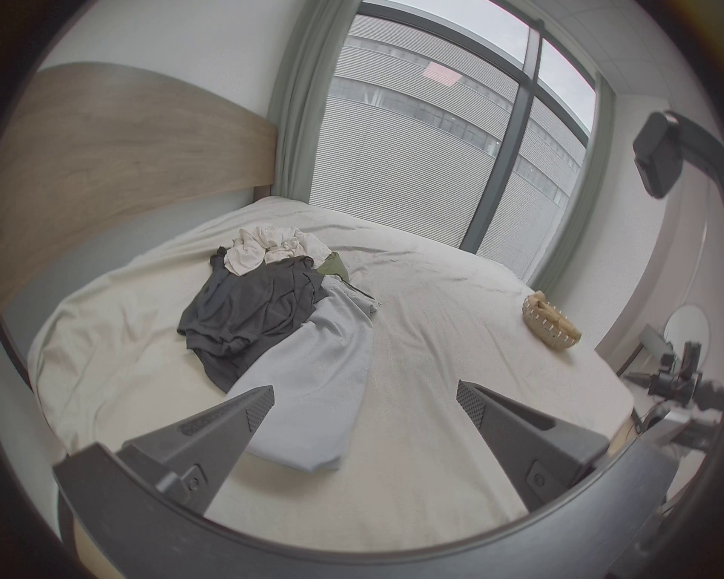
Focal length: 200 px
Prompt: Camera-to-pixel <345, 301> range? Answer in a sentence.
Response: Pixel <345, 301> appears at a camera distance of 39.9 centimetres.

Prompt: Which is nearer to us in this shot, pixel <281, 343> or pixel <468, 272>? Answer in a sentence.
Response: Checking pixel <281, 343> against pixel <468, 272>, the one with less depth is pixel <281, 343>.

Prompt: How far does pixel <281, 453> lie from the point of view of this shot? Answer in a sentence.
Response: Pixel <281, 453> has a depth from the camera of 13.5 centimetres.

Prompt: At what distance from the camera does pixel <272, 144> appear? Answer in a sentence.
Response: The distance between the lens and pixel <272, 144> is 97.8 centimetres.

Prompt: Tell me how far into the scene pixel <527, 375> sits, measured from the camera. Answer in a sentence.
Response: Seen from the camera, pixel <527, 375> lies at a depth of 37.0 centimetres.

Prompt: how far is it pixel <272, 144> to pixel <345, 301>
Answer in a sentence.
Response: Pixel <345, 301> lies at a distance from pixel <272, 144> of about 122.0 centimetres.

Prompt: Guess how far pixel <231, 444> is from the lens. Answer in a sentence.
Response: The z-distance from the camera to pixel <231, 444> is 5.3 centimetres.

Prompt: how far apart pixel <527, 375> and pixel <468, 272>
Answer in a sentence.
Response: The direct distance between pixel <527, 375> and pixel <468, 272> works out to 64.1 centimetres.

